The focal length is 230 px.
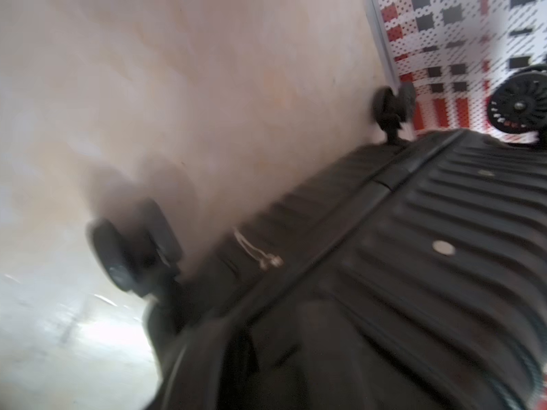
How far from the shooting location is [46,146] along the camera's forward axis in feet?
0.48

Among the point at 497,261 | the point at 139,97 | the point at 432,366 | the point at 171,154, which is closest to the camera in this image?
the point at 432,366

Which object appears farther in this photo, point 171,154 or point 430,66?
point 430,66

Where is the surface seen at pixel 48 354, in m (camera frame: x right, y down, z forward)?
(-0.169, 0.105, 0.174)

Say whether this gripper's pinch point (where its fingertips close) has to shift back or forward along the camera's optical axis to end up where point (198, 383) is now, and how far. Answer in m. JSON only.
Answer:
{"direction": "back", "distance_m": 0.026}

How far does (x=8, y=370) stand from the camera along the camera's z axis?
162 mm

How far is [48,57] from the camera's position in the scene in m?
0.14

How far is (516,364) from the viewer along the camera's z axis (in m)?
0.11

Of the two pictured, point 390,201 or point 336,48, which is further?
point 336,48

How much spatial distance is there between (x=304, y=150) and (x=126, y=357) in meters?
0.27

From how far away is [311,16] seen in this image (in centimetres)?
24.4

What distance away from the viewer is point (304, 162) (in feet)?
0.94

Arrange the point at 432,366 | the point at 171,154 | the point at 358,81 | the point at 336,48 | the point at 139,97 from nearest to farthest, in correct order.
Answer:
the point at 432,366
the point at 139,97
the point at 171,154
the point at 336,48
the point at 358,81

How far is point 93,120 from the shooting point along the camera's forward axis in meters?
0.16

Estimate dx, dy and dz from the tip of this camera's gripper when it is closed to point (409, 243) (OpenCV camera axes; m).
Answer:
(0.096, -0.024, 0.068)

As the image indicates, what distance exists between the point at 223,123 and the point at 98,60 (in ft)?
0.31

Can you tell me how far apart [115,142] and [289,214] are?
154 mm

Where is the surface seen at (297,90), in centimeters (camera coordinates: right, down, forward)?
(2.7, -12.0, 25.5)

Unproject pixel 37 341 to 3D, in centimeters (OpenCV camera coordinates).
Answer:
(-17.0, 9.2, 16.8)

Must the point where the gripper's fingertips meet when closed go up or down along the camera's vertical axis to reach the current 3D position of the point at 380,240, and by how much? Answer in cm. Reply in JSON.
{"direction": "up", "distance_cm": 2.5}

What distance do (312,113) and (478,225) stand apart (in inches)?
7.51

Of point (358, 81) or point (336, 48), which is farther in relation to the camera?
point (358, 81)

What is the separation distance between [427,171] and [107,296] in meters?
0.31

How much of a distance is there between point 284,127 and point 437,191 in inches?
6.26

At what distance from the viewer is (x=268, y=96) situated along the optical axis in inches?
9.22

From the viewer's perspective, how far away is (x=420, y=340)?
0.399 feet

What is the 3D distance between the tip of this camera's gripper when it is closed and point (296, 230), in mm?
112
